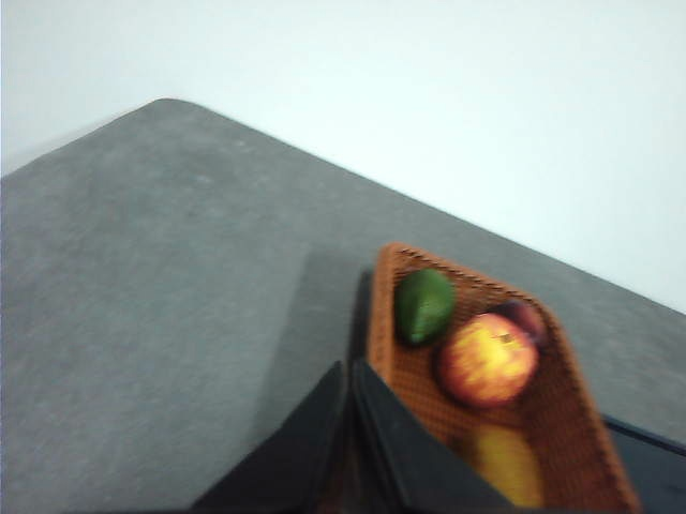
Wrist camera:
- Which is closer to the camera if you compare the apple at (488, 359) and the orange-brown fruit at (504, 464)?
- Going with the orange-brown fruit.
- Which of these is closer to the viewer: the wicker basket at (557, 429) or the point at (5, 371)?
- The point at (5, 371), by the look of it.
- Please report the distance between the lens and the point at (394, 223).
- Estimated at 0.674 m.
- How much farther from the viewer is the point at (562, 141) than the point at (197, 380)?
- The point at (562, 141) is farther by 0.383 m.
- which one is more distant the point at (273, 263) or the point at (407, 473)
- The point at (273, 263).
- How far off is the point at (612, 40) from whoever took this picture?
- Looks like 0.640 m.
